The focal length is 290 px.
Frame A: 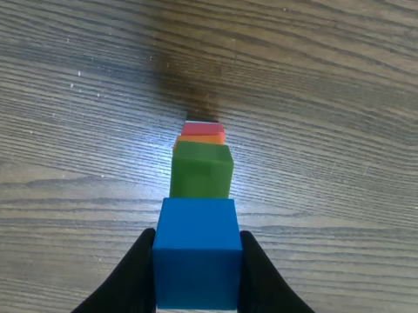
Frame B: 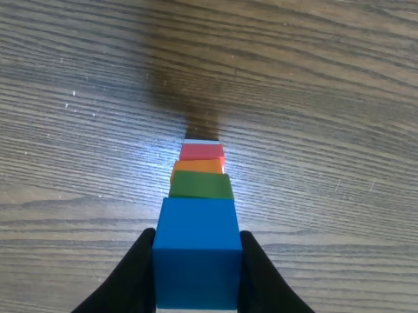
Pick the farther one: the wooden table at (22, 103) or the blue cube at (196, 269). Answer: the wooden table
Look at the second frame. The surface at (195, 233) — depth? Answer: about 3.4 inches
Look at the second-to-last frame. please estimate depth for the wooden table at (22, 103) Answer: about 8.3 inches
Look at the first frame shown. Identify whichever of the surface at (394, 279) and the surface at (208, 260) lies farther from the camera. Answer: the surface at (394, 279)
